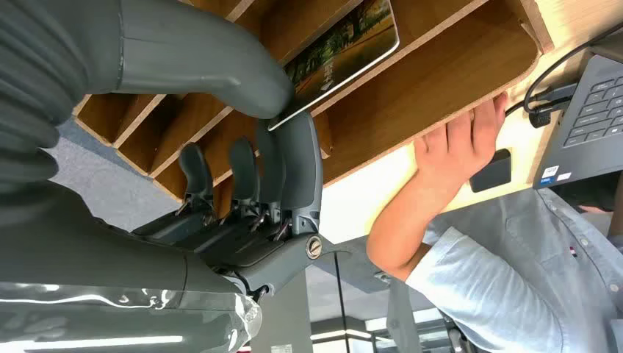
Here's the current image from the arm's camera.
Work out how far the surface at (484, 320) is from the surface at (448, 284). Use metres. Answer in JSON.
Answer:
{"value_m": 0.063}
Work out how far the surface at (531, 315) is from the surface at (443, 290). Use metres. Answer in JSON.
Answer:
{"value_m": 0.111}
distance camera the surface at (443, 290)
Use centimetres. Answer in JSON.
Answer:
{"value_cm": 45.7}
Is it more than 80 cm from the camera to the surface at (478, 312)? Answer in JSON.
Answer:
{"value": false}
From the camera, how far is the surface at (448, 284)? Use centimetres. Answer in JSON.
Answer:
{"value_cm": 45.5}
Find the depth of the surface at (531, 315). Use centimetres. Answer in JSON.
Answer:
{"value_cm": 42.7}
